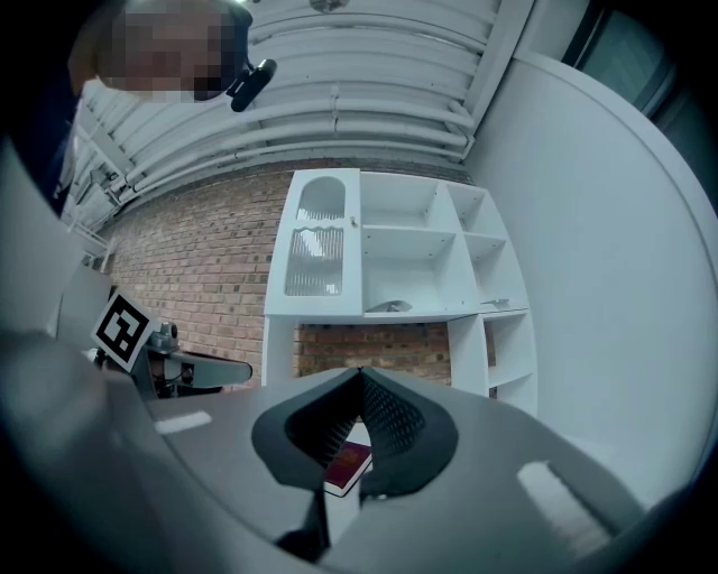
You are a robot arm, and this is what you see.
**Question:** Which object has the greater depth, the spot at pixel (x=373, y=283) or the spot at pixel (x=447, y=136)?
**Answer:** the spot at pixel (x=447, y=136)

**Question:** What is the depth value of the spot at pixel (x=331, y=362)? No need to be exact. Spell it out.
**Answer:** seventy-three centimetres

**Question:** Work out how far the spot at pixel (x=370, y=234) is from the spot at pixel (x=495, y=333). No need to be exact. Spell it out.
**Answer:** seventy-six centimetres

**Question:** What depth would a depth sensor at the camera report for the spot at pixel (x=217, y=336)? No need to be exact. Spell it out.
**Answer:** seventy-two centimetres

